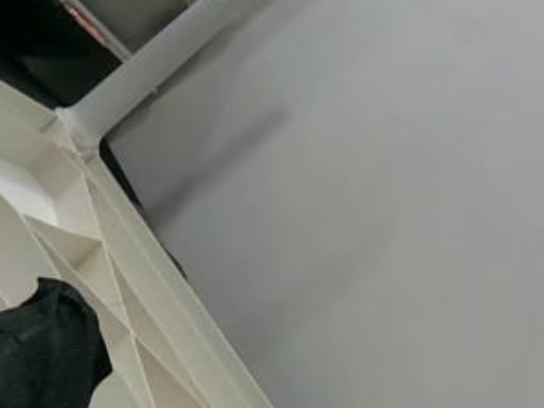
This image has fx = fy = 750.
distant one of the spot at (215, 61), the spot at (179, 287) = the spot at (215, 61)
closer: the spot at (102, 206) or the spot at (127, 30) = the spot at (102, 206)
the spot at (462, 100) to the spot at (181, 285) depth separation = 120 millimeters
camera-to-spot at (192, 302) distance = 610 millimeters
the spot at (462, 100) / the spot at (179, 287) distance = 339 millimeters
